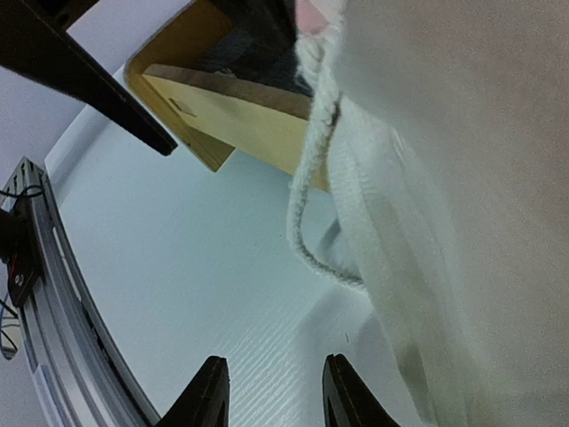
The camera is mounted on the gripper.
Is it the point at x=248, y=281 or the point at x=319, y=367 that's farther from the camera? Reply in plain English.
The farther one is the point at x=248, y=281.
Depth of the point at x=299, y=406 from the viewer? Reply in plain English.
Somewhere near 5.6in.
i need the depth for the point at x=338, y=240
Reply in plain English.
Approximately 6.9in.
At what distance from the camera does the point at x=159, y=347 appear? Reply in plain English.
Approximately 7.4in.
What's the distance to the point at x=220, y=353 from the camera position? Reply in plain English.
It's about 6.8in away.
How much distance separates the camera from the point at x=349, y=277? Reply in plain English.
Approximately 6.4in.
